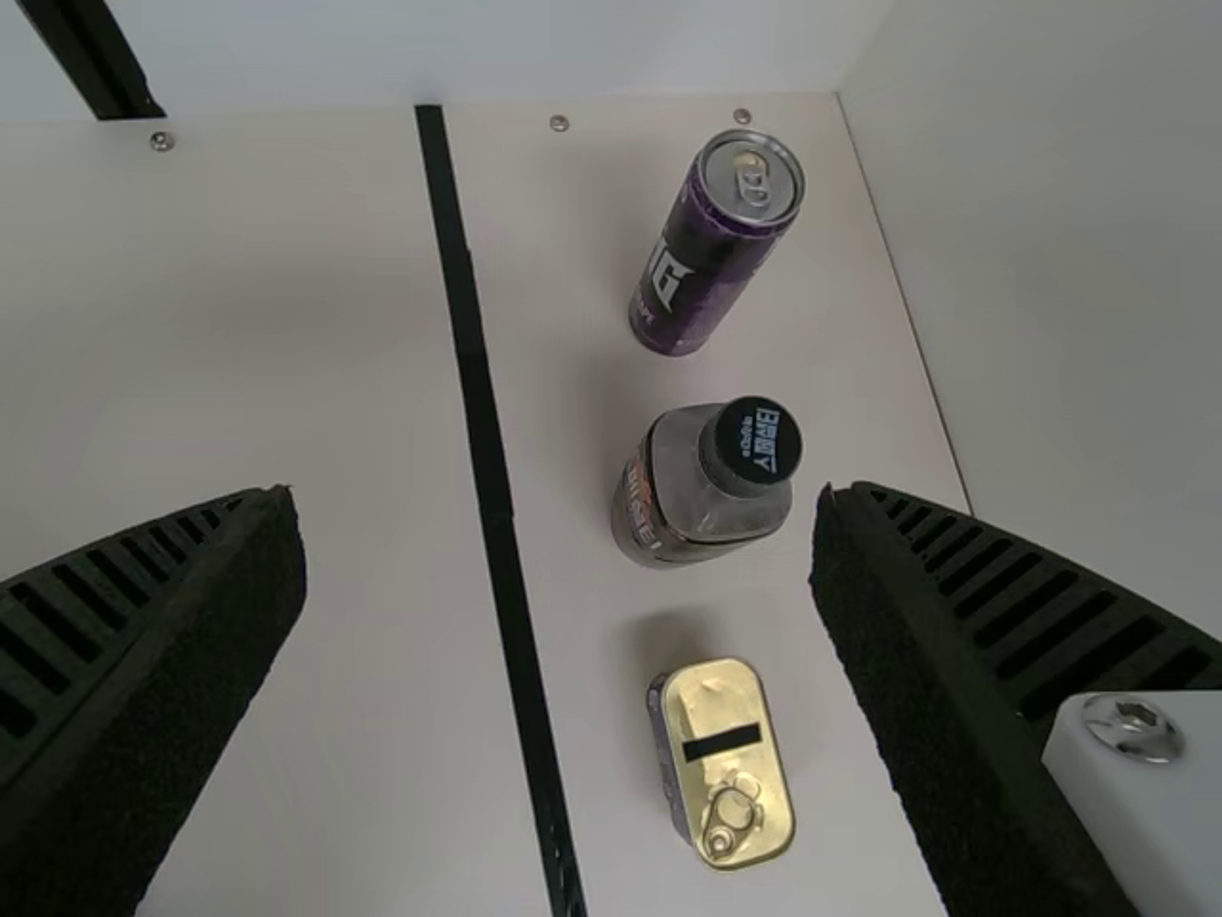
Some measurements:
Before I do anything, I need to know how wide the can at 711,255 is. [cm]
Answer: 5.3 centimeters
